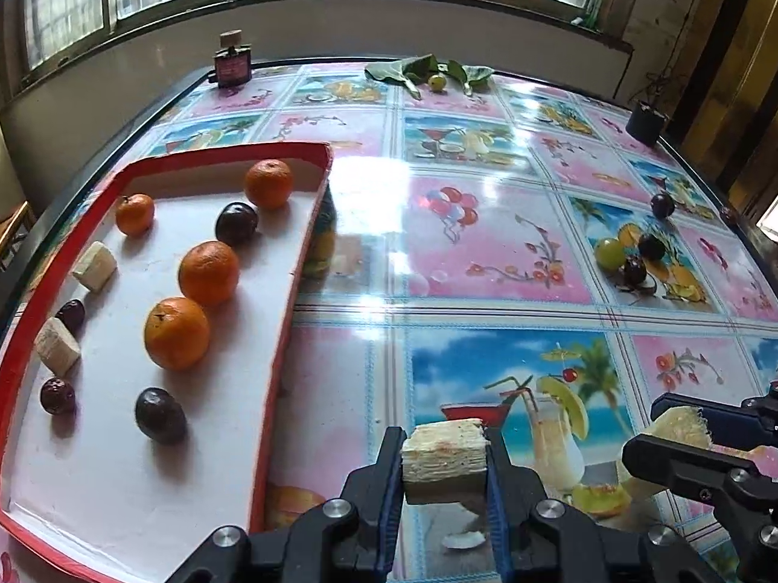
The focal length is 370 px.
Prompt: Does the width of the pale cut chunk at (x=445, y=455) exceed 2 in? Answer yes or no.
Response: no

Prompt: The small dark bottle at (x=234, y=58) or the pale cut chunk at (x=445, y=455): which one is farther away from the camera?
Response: the small dark bottle

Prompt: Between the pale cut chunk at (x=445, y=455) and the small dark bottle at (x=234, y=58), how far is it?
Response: 0.598 m

